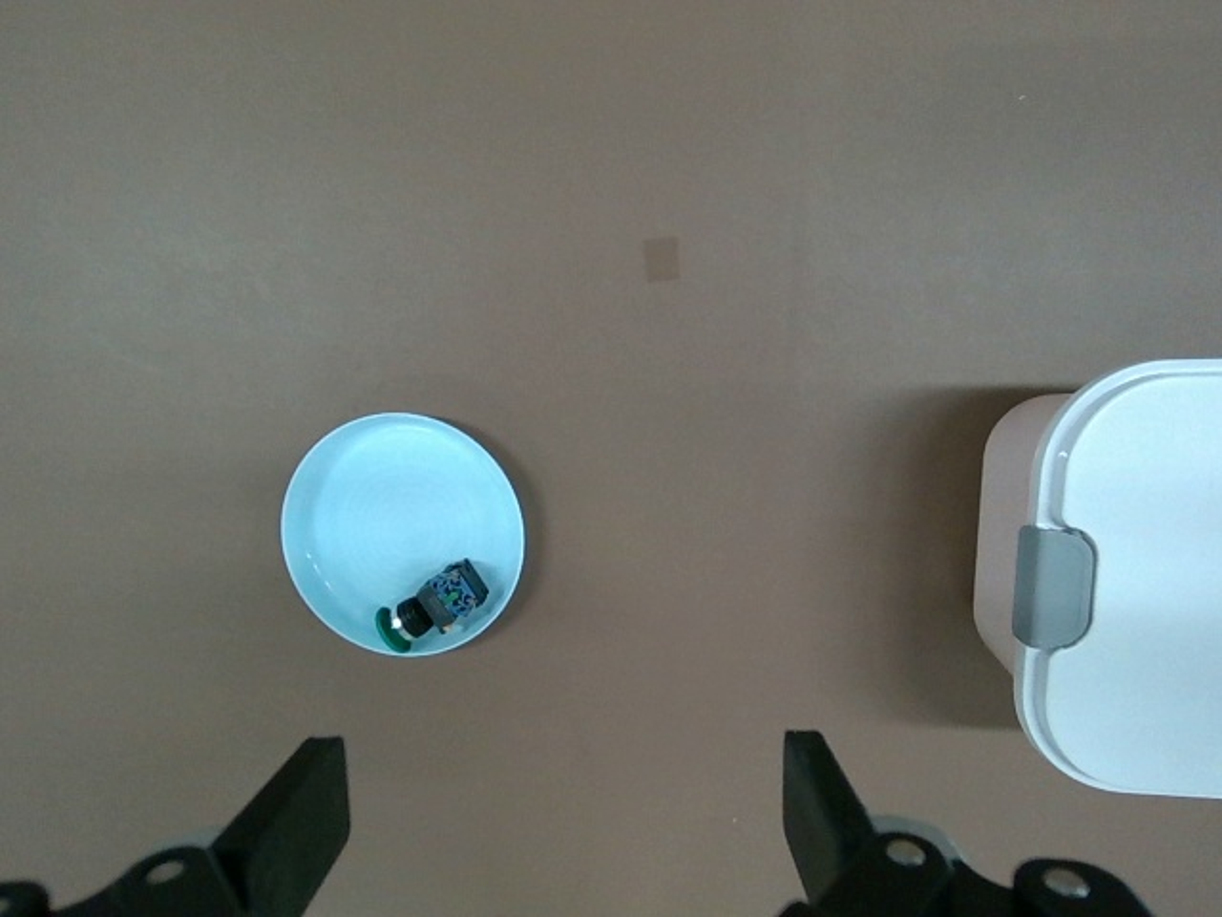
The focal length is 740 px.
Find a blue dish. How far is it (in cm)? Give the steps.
Pixel: (394, 518)
Edge pixels: (281, 534), (526, 534)
Apparent size = 526 − 281 = 245 px
Real size ≈ 18.8 cm
Depth = focal length × real size / apparent size = 740 × 18.8 / 245 = 56.8 cm
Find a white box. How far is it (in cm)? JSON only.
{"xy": [1146, 574], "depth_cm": 38.0}
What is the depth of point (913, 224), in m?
0.512
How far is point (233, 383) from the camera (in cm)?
56.3
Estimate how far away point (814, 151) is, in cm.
51.0
